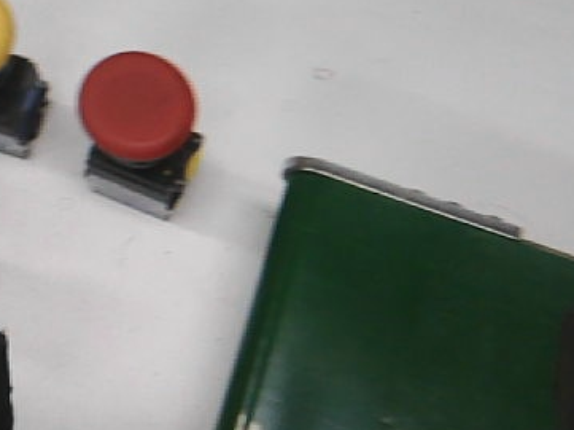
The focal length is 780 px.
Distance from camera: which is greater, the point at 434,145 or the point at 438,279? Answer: point at 434,145
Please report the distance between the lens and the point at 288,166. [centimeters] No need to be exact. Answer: 26
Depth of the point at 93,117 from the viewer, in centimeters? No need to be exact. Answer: 25
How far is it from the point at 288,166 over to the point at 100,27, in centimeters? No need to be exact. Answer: 13
